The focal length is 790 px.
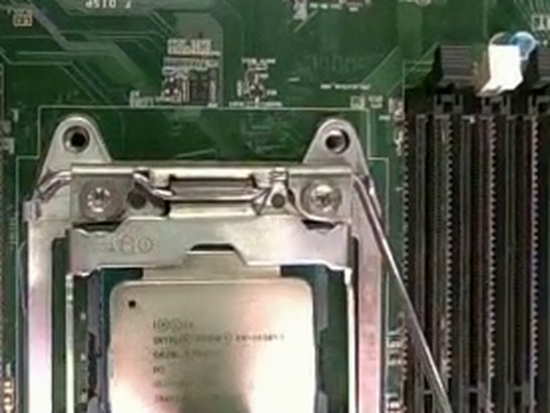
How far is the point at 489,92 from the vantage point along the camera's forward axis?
0.17m

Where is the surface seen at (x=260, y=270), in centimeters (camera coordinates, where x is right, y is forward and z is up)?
(-0.3, 16.5, -1.3)

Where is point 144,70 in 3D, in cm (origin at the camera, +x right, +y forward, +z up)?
(-2.8, 16.5, 2.9)

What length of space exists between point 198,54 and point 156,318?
5.6cm

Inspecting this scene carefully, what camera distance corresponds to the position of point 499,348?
0.18 metres

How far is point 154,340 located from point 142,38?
0.206 feet

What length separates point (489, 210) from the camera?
0.588 ft

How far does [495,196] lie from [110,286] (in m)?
0.09

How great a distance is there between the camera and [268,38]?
17.0 centimetres

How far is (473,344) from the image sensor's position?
18.0 centimetres

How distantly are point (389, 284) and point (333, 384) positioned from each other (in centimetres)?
2.5

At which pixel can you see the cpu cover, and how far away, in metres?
(56,354), 0.162 metres

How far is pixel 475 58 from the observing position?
180 millimetres

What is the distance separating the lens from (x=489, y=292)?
0.18 meters

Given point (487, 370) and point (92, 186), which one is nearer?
point (92, 186)

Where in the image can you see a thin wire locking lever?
(443, 400)

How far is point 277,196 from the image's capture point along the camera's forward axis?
166 millimetres

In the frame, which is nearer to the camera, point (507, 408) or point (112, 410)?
point (112, 410)
